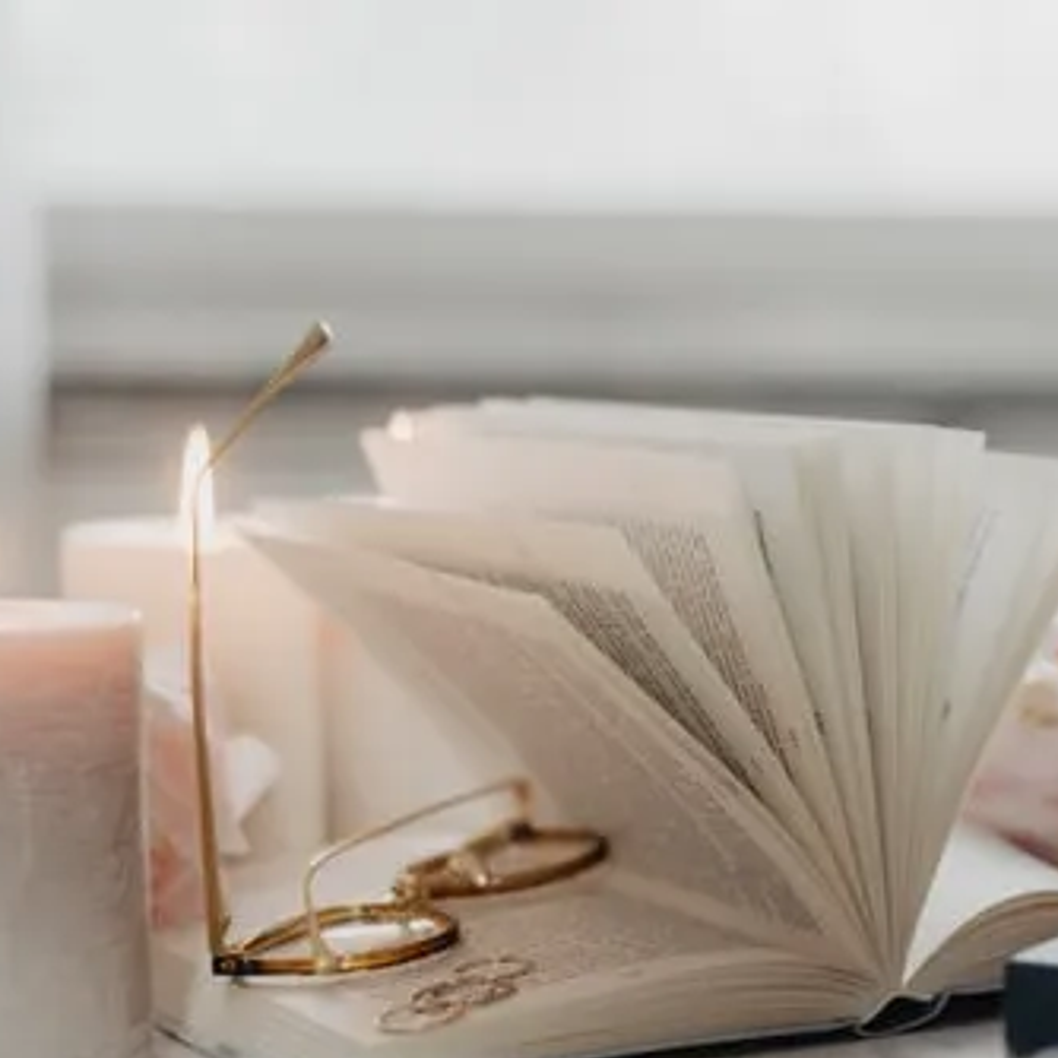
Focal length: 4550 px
The distance separating the eyeglasses temple arm at (197, 622) and the eyeglasses at (419, 882) is roughly 88 mm.
The longest side of the eyeglasses temple arm at (197, 622) is approximately 132 mm.
Going straight from the book page at (552, 1008) to the open book at (695, 714) covers 75 mm.
The distance from the camera to the eyeglasses is 989 mm.
